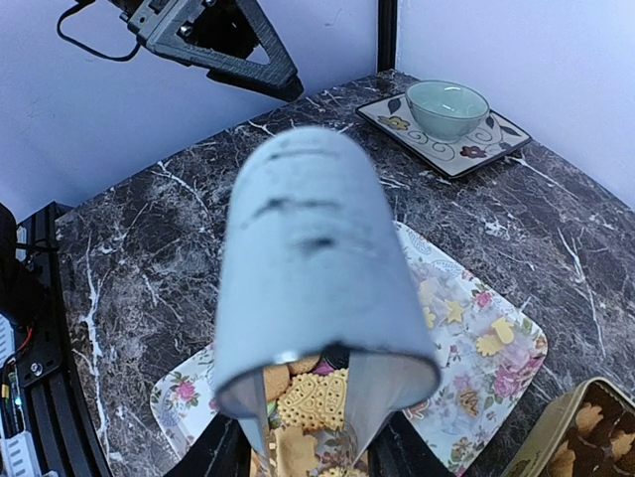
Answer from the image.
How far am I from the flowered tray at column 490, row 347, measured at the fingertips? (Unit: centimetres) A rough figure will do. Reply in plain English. Straight-line range from the fingertips to the flowered tray at column 490, row 347: 23 cm.
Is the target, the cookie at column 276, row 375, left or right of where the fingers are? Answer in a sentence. To reach the cookie at column 276, row 375, the hand has to go left.
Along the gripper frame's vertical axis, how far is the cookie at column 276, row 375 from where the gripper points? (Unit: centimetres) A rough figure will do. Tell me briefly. Move the gripper 11 cm down.
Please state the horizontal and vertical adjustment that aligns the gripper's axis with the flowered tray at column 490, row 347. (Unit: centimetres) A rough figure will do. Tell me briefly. Move 16 cm to the right and 11 cm down.
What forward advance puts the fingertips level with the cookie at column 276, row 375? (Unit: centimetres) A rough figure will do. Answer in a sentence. Along where the gripper points, the separation between its tips and the cookie at column 276, row 375 is 12 cm.
